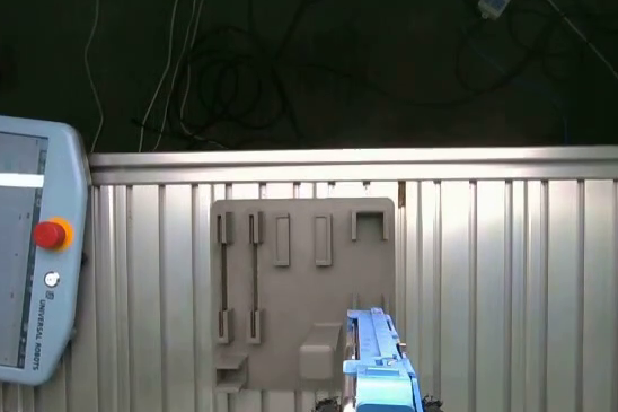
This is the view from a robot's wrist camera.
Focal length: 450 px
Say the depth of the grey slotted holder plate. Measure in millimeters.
503 mm

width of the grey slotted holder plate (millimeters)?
205 mm

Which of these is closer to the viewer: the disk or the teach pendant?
the disk

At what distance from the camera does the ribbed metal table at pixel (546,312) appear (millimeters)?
499 mm

